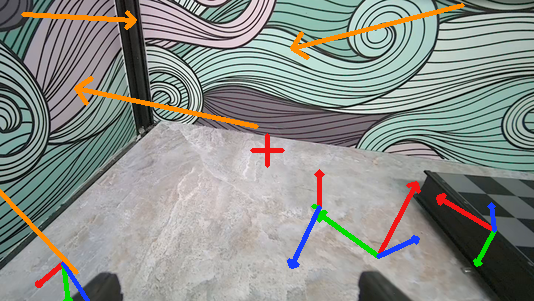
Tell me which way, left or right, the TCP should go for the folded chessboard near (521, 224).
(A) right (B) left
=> A
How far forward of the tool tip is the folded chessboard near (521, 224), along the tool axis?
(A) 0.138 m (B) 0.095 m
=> A
